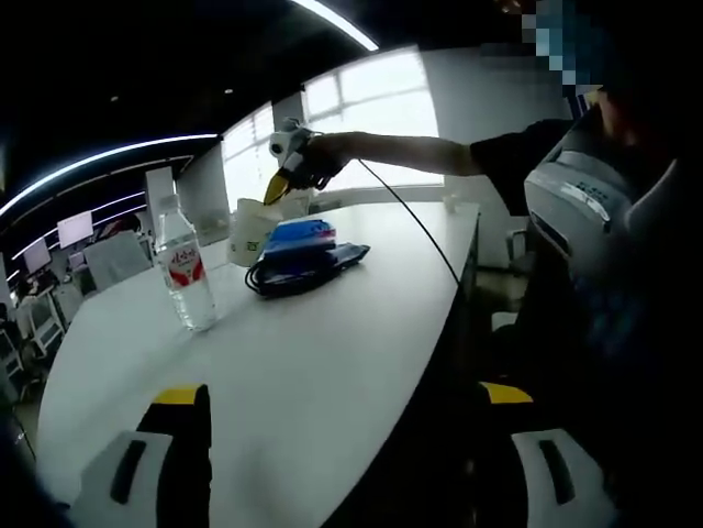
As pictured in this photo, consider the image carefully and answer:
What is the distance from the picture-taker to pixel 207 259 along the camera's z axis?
2.356ft

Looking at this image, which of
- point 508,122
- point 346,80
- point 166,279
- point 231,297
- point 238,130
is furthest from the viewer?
point 238,130

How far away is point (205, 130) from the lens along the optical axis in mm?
3319

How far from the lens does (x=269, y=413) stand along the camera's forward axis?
14.2cm

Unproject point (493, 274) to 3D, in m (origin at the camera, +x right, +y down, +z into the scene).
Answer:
(1.512, -0.052, 2.096)

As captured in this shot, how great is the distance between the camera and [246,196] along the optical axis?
385.5 cm

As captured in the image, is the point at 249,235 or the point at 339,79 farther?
the point at 339,79

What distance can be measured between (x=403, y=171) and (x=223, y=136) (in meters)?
3.791

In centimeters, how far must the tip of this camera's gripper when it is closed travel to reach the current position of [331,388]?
5.2

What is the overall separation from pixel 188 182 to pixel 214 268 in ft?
19.863

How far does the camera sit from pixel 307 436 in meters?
0.123

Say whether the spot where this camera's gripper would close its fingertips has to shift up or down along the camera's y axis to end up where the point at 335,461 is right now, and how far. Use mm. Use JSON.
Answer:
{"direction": "down", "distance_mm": 54}

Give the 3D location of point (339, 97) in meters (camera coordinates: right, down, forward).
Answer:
(-0.112, -2.308, 2.298)

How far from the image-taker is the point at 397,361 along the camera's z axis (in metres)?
0.183

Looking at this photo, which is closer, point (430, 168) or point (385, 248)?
point (430, 168)

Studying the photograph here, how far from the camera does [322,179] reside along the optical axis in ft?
1.216

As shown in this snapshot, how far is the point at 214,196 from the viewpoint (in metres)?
4.220

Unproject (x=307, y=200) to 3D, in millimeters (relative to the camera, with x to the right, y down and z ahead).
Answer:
(-450, -845, 2387)

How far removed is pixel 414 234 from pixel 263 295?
1.471ft

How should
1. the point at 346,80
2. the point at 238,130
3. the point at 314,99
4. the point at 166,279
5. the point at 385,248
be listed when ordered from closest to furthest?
the point at 166,279 < the point at 385,248 < the point at 346,80 < the point at 314,99 < the point at 238,130

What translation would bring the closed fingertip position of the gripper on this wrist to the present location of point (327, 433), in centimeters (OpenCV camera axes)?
(-1.1, 4.8, 0.0)

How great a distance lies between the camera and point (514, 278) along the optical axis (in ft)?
6.312

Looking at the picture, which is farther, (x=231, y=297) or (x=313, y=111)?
(x=313, y=111)

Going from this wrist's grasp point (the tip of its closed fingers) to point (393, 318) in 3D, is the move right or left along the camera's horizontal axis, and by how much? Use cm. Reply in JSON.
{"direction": "right", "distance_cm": 5.1}

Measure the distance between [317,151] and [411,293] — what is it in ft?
0.893

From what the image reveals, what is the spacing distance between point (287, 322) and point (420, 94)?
273.1cm

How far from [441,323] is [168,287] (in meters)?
0.322
